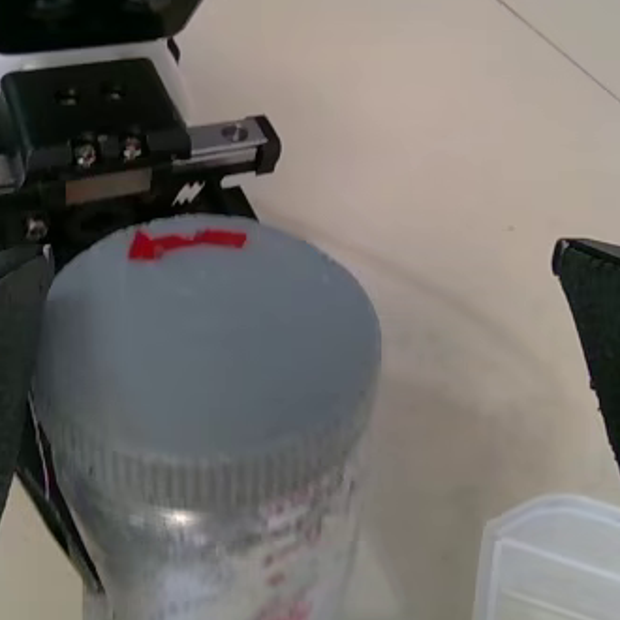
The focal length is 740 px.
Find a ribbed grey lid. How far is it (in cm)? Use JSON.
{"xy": [209, 371], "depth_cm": 8.9}
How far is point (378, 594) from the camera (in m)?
0.207
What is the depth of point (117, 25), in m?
0.140
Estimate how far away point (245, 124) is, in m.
0.169
